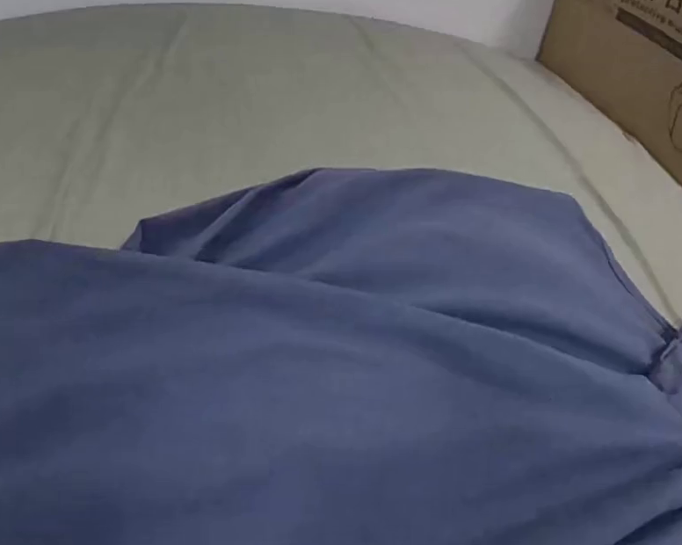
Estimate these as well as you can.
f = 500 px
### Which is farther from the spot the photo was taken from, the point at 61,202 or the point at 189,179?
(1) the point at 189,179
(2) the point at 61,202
1

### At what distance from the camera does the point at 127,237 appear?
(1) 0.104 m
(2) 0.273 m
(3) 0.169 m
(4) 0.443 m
2

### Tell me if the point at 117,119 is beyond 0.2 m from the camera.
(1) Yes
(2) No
1

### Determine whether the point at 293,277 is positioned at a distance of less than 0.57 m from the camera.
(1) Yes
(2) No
1

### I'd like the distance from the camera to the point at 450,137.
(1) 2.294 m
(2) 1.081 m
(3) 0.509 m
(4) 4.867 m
3

